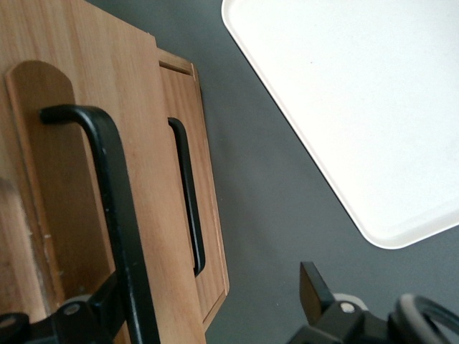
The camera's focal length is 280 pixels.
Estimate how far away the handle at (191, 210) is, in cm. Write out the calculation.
Physical size ≈ 15.7 cm
Edge pixels: (176, 118), (201, 270)
Apparent size = √((201 - 176)² + (270 - 118)²) = 154 px
Depth = focal length × physical size / apparent size = 280 × 15.7 / 154 = 28.5 cm
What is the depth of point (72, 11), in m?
0.16
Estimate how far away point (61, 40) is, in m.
0.15
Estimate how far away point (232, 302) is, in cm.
43.9
